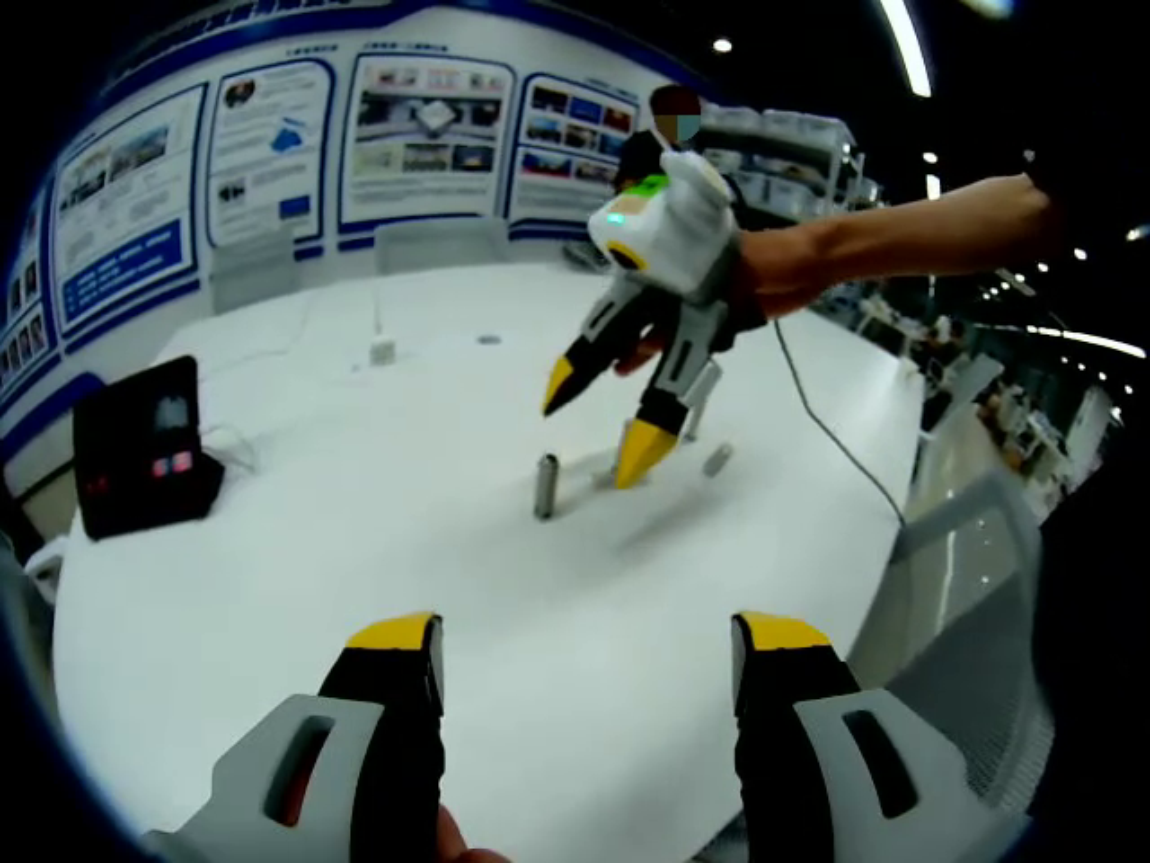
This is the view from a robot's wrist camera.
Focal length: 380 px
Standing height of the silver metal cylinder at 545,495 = 2.2 inches
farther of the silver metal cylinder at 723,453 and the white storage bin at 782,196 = The white storage bin
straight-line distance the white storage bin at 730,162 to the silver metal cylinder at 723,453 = 111.5 inches
